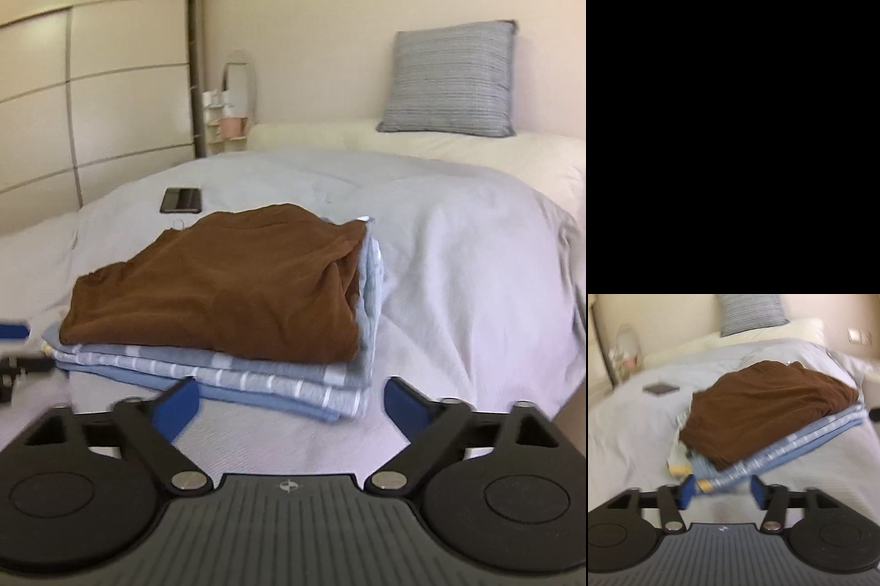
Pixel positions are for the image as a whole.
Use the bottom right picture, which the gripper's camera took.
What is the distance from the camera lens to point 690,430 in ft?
0.737

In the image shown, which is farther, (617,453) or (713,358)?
(713,358)

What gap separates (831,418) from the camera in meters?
0.213

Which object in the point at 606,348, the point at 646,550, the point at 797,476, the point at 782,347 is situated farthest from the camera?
the point at 606,348

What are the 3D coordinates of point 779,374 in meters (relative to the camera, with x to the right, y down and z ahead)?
(0.090, -0.127, 0.296)

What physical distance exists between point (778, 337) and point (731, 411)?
0.755 meters

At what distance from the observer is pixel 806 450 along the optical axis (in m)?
0.199

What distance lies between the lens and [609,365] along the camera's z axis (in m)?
1.573

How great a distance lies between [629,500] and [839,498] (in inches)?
7.02

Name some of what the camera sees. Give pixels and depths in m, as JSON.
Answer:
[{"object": "blue striped garment", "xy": [782, 448], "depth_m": 0.196}]

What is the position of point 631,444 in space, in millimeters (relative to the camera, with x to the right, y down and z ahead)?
(-236, 13, 326)

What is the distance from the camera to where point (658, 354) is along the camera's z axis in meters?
1.170

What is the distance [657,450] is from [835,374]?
0.528 metres

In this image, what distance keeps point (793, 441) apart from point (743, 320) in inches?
36.57

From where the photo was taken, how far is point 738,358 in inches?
25.61

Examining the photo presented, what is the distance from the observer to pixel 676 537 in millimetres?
51

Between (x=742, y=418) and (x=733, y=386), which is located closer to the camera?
(x=742, y=418)

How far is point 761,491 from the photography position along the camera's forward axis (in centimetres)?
10.0
